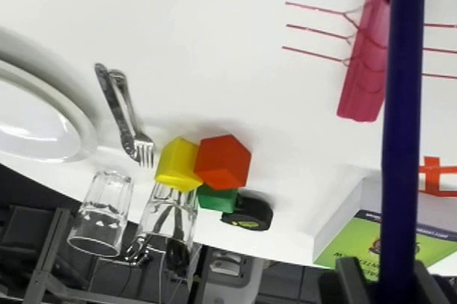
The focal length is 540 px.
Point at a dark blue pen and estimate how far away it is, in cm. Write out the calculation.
Pixel: (402, 133)
Edge pixels: (382, 145), (420, 146)
Span in the image = √((420 − 382)² + (146 − 145)²) = 38 px
Real span ≈ 1.0 cm
Distance = focal length × real span / span in the image = 540 × 1.0 / 38 = 14.2 cm
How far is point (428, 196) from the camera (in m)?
0.72
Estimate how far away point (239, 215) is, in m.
0.82
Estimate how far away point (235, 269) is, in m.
2.25
